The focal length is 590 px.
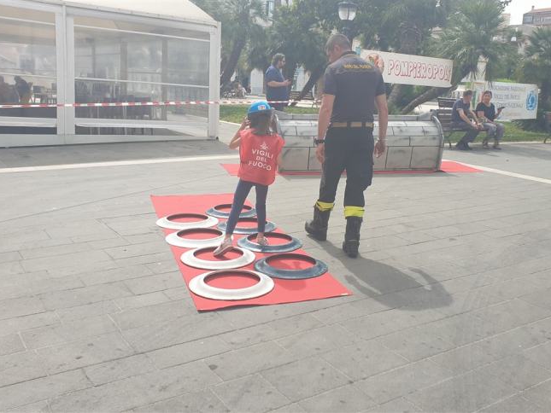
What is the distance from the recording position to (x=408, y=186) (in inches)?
353

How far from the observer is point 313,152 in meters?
9.60

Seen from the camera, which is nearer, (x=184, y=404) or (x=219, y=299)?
(x=184, y=404)

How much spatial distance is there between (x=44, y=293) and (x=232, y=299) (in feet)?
4.40

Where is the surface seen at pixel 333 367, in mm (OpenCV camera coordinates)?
(325, 899, 3299)

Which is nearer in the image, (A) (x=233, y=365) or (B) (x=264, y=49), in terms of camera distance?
(A) (x=233, y=365)

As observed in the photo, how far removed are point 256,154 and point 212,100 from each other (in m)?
9.31

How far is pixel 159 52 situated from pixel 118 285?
33.0 ft

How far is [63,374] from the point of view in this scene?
10.4 feet

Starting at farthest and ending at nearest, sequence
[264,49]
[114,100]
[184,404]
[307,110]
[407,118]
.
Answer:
[264,49], [307,110], [114,100], [407,118], [184,404]

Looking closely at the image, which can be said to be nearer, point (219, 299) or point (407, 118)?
point (219, 299)

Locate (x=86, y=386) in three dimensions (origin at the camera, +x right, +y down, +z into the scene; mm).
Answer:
(-952, 913, 3046)

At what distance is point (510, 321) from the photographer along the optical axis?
4016 millimetres

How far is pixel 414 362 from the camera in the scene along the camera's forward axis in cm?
338

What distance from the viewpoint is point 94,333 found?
3663 mm

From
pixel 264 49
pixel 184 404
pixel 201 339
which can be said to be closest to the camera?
pixel 184 404

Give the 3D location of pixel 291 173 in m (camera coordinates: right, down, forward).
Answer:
(0.27, -0.53, 9.61)

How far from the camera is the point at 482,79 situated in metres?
19.8

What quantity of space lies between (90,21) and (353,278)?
9742 millimetres

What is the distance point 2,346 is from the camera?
3474 millimetres

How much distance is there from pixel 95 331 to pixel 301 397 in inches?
56.4

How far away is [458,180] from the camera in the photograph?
968 cm

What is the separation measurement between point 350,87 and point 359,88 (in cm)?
8
